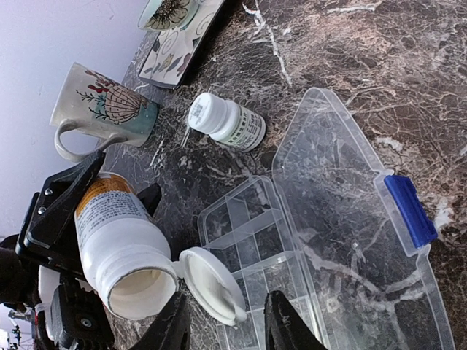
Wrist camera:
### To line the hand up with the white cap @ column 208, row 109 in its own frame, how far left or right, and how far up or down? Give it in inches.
left 0.5 inches; up 2.3 inches

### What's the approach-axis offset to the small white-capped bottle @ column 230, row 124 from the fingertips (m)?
about 0.095 metres

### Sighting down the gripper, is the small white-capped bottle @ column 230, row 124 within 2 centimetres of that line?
no

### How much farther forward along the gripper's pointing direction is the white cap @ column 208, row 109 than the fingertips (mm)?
about 89 millimetres

